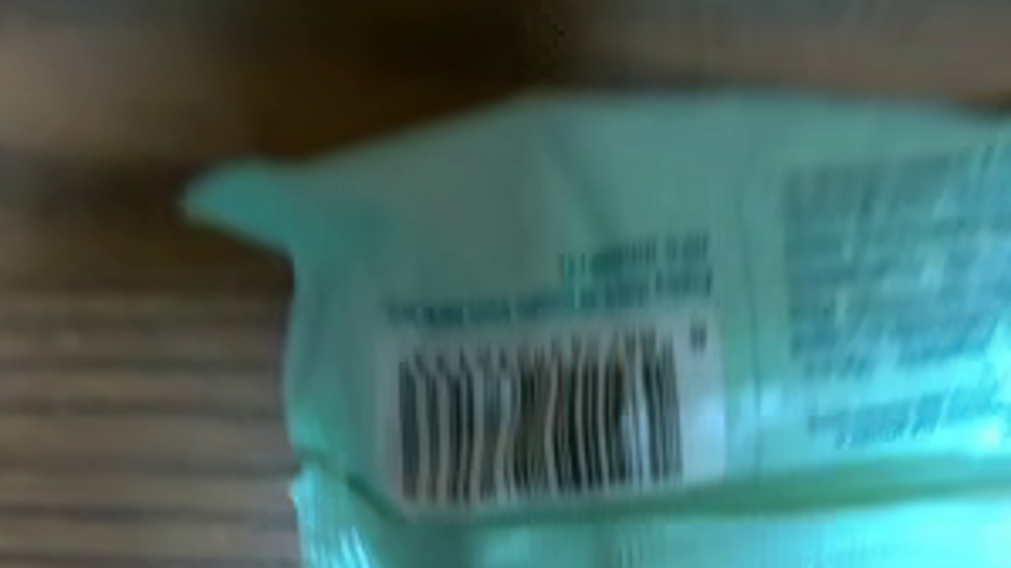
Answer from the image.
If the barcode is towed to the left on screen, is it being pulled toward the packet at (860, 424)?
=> no
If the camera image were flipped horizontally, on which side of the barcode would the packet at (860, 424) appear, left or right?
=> left
